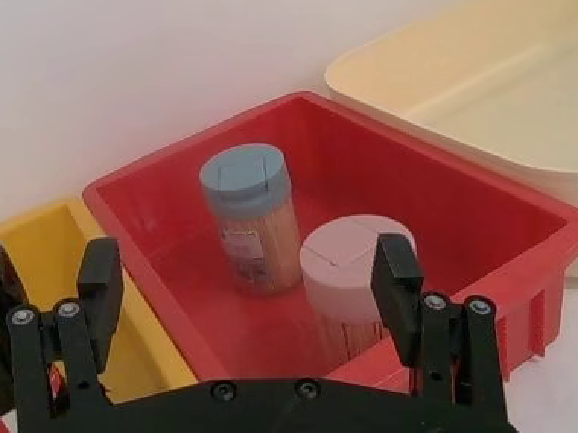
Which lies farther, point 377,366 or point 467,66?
point 467,66

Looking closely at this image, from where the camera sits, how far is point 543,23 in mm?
615

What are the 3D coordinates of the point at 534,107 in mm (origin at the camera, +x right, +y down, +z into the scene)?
(217, -98, 545)

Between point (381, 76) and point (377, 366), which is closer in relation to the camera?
point (377, 366)

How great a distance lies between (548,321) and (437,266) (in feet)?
0.266

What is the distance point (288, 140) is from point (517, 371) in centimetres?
24.8

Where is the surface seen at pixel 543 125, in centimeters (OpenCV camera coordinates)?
(21.3, -7.7, 51.7)

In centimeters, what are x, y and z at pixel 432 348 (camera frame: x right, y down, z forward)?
(3.5, 3.2, 15.1)

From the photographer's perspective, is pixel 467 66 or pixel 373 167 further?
pixel 467 66

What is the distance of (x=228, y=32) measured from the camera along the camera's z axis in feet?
1.496

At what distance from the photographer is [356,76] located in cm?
51.7

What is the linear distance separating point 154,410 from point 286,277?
269 millimetres

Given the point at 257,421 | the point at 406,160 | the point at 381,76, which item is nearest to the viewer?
the point at 257,421

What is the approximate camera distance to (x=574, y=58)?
0.613 meters

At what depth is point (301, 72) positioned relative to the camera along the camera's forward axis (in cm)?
50.7

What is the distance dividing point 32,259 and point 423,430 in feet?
1.112

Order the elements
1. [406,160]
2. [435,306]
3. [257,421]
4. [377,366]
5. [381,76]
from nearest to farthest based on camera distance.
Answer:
1. [257,421]
2. [435,306]
3. [377,366]
4. [406,160]
5. [381,76]

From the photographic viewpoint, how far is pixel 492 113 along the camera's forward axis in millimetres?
547

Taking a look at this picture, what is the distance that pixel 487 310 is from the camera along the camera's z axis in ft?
0.514

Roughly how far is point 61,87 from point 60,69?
0.013 meters

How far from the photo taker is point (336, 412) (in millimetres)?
119

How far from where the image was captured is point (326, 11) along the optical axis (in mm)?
498
